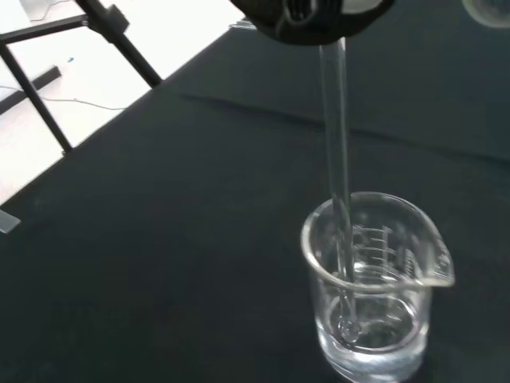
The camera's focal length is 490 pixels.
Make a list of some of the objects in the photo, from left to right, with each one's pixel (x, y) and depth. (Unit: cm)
1. black metal stand: [110, 22]; 58.8 cm
2. clear glass beaker: [374, 328]; 28.0 cm

